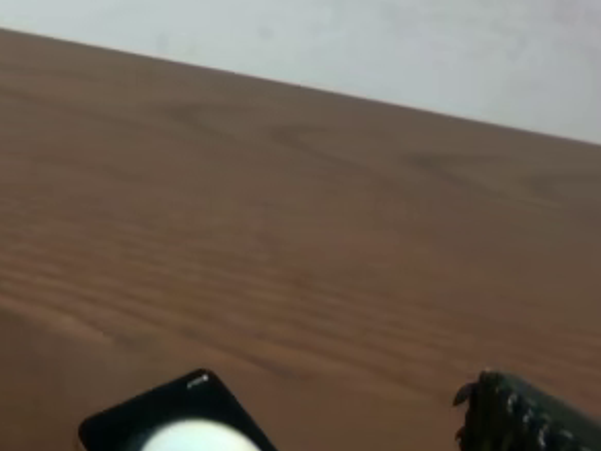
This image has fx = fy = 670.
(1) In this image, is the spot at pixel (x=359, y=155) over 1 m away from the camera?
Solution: No
